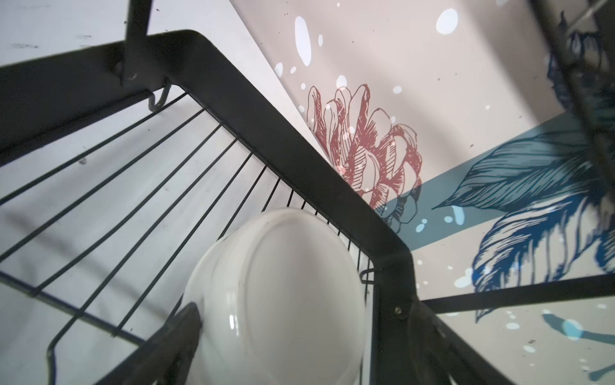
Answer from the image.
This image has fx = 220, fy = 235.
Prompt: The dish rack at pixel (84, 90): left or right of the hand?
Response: Going by the photo, left.

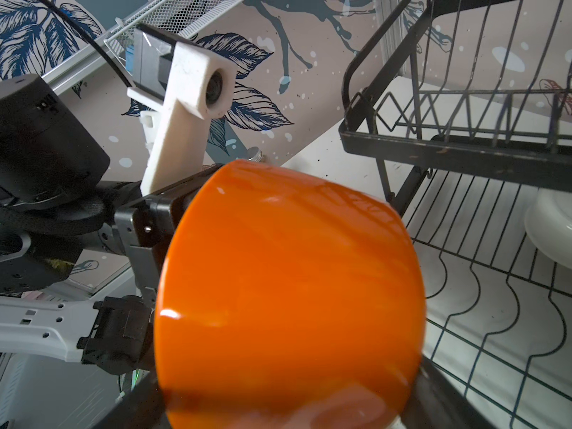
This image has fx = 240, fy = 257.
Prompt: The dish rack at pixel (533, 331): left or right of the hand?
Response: Going by the photo, right.

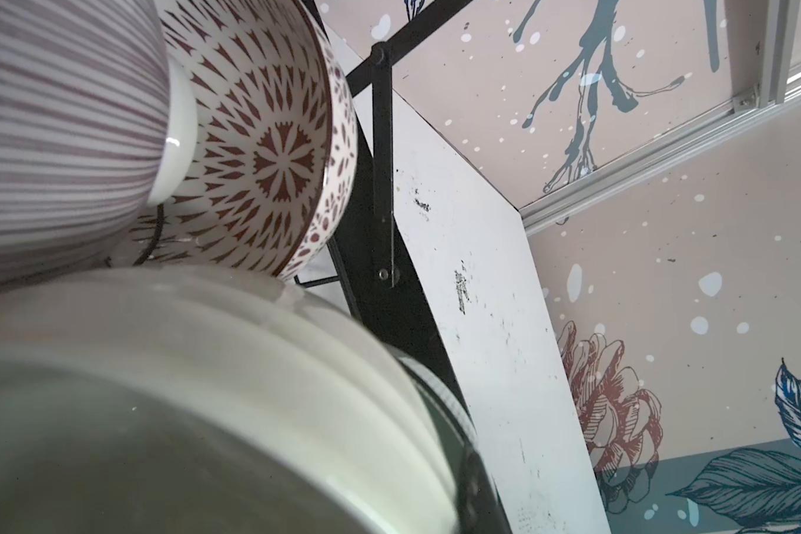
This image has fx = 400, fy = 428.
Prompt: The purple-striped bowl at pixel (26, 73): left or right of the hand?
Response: Going by the photo, left.

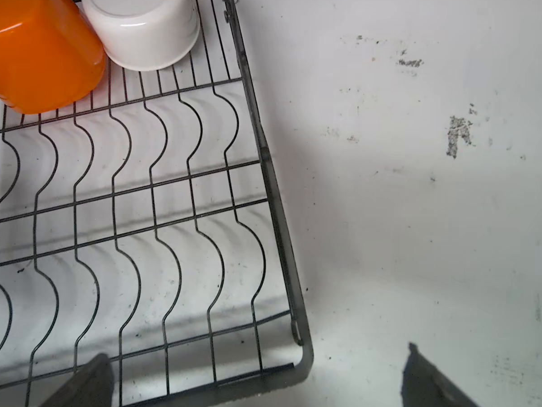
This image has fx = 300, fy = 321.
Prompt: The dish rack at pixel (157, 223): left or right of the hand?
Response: Going by the photo, left.

